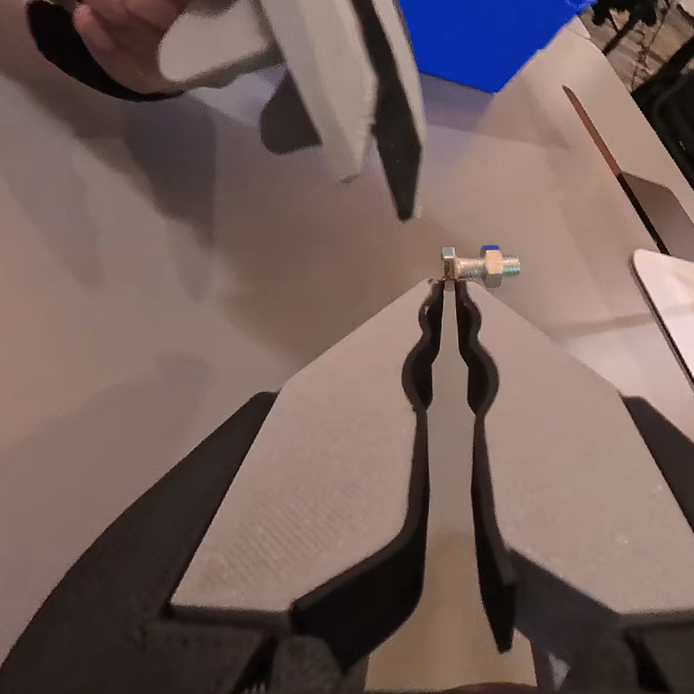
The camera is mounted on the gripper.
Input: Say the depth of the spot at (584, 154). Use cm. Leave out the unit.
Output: 50.8
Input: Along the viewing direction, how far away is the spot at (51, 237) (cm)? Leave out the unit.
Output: 22.8
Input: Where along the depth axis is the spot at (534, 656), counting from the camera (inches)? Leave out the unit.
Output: 8.5
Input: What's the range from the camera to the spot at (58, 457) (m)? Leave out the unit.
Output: 0.190
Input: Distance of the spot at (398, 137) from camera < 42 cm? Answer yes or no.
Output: yes
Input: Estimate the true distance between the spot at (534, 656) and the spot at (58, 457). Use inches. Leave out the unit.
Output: 7.1
